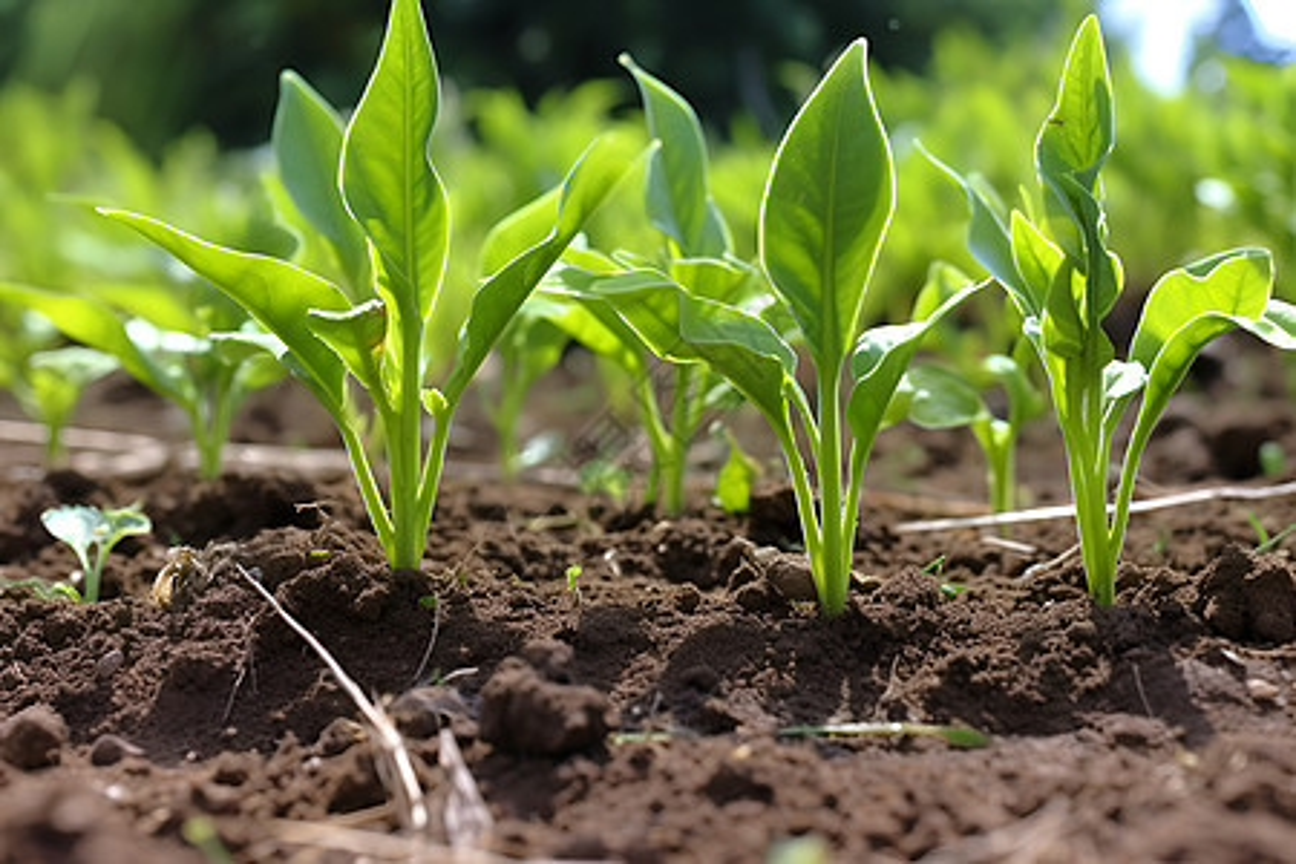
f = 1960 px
Can you tell how far the spot at (234, 375) is from the camera, in mm?
~729 millimeters.
I want to know how far the plant stem near (830, 496) is from the seedling sprout near (93, 537). I need it in mm.
~224 millimeters.
What's the distance from my viewpoint to the young plant near (819, 300), in mm?
~548 millimeters.
distance from the young plant near (819, 300) to the spot at (234, 375), in mm?
~271 millimeters.
How far from the camera would you say the plant stem near (830, 496) is, in mm?
~539 millimeters.
